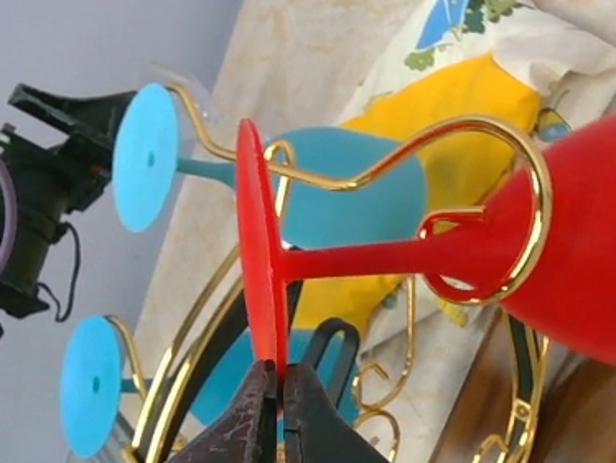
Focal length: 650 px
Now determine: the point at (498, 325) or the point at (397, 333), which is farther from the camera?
the point at (397, 333)
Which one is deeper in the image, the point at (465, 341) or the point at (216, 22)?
the point at (216, 22)
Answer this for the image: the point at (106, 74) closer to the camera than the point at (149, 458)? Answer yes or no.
no
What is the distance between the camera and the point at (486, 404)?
approx. 44.7cm
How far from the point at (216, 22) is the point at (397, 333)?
approx. 56.7cm
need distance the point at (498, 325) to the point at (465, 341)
approx. 3.8cm
